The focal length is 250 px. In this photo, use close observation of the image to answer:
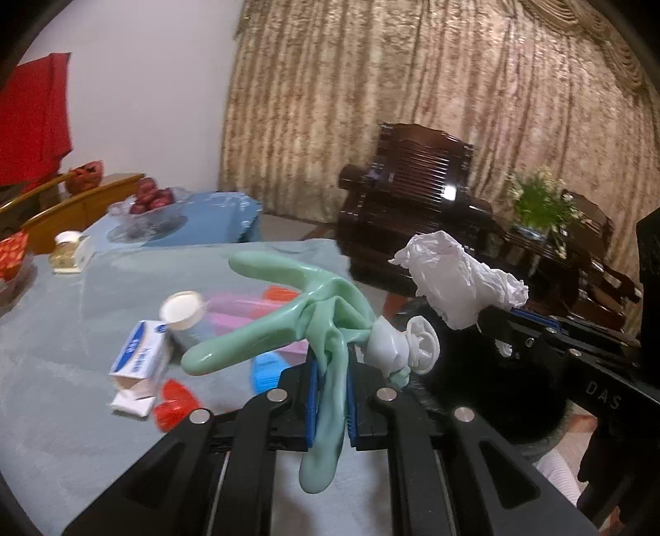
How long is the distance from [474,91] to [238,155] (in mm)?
2160

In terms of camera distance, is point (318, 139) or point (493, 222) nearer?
point (493, 222)

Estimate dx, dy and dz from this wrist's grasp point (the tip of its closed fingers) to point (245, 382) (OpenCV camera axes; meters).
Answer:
(-0.095, 0.079, 0.126)

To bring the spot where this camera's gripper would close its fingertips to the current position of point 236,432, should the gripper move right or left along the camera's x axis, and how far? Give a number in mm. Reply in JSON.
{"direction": "left", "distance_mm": 27}

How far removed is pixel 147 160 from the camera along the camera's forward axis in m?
1.352

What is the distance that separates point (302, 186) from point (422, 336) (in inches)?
85.70

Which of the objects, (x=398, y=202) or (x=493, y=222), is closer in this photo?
(x=493, y=222)

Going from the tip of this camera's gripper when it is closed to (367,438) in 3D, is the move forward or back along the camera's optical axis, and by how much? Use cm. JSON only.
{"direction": "back", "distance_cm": 6.7}

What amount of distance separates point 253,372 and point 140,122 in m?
1.943

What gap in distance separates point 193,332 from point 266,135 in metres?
2.235

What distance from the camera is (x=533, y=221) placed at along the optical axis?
1148mm

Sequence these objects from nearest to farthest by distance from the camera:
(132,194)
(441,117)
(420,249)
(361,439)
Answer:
1. (361,439)
2. (420,249)
3. (132,194)
4. (441,117)

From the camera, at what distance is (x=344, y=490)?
6.60 inches

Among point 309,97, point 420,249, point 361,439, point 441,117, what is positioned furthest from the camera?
point 309,97

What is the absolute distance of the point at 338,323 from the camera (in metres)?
0.121

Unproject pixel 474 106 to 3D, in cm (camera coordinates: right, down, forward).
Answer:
(110.1, -133.0, 134.3)

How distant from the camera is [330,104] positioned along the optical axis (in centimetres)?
171.7

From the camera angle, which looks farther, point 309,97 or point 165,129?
point 309,97

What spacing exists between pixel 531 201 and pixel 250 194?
7.542 feet

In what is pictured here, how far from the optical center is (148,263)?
41.4 centimetres

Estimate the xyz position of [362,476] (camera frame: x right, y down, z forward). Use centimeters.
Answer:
(3.0, 18.1, 18.1)

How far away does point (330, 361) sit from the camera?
3.94 inches

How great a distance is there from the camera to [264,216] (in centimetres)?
220.5

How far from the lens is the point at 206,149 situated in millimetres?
1924

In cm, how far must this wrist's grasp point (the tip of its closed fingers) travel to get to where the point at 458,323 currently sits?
8.3

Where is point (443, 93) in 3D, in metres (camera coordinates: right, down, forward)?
(0.848, -1.401, 1.366)

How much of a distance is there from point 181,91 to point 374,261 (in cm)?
200.8
